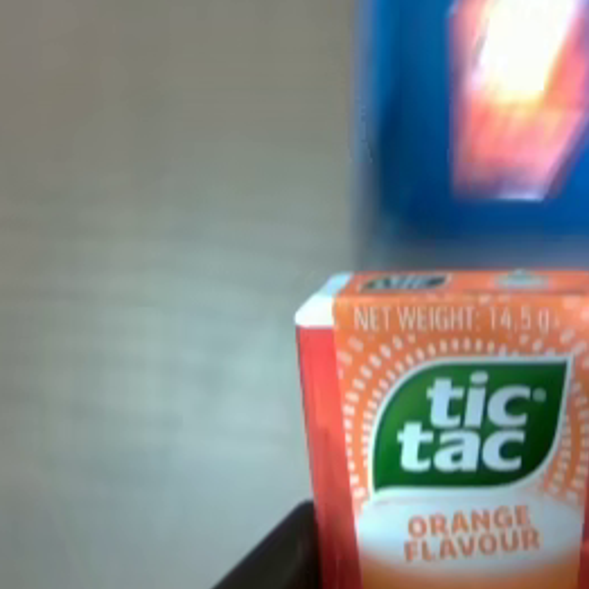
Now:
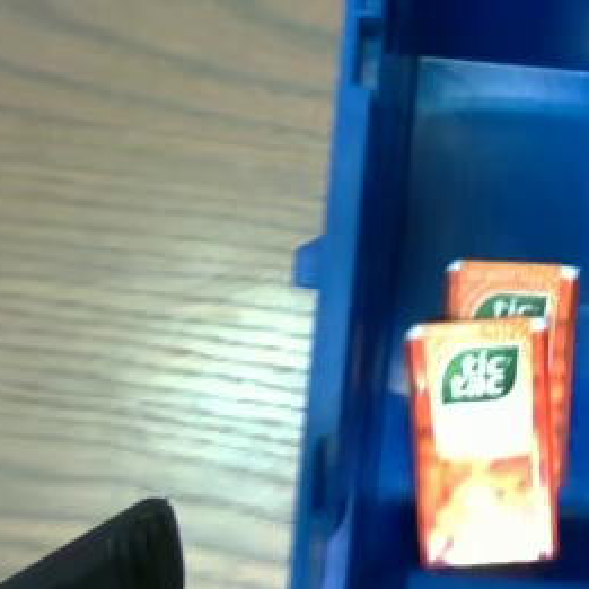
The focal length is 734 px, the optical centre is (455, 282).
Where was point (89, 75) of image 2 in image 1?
out of view
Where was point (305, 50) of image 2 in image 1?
out of view
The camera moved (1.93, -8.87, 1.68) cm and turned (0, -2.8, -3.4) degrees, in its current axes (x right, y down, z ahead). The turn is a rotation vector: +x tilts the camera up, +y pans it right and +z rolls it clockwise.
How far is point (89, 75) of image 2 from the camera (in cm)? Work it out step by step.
Same point in image 1: out of view, so can't triangulate
Depth ≈ 23.6 cm
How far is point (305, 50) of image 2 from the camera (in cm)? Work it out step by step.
Same point in image 1: out of view, so can't triangulate
Depth ≈ 23.7 cm
